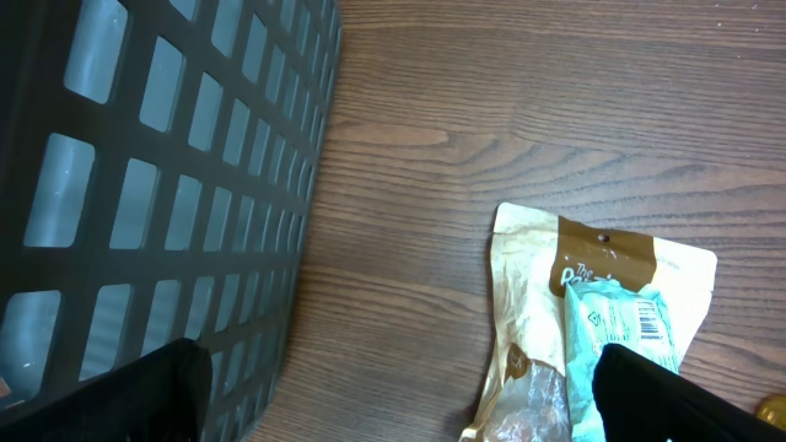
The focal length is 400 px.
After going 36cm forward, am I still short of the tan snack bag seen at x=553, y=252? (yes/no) no
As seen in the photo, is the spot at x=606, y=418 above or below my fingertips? below
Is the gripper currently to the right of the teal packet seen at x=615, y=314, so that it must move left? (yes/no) no
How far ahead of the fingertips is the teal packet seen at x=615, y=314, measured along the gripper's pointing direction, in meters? 0.125m
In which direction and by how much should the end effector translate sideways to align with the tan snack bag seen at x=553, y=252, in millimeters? right by 109mm
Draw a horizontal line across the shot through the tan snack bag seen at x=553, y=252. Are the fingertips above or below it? below
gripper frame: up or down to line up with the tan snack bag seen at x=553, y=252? down
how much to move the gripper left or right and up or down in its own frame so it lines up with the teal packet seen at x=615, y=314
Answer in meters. right by 0.138m, then down by 0.088m
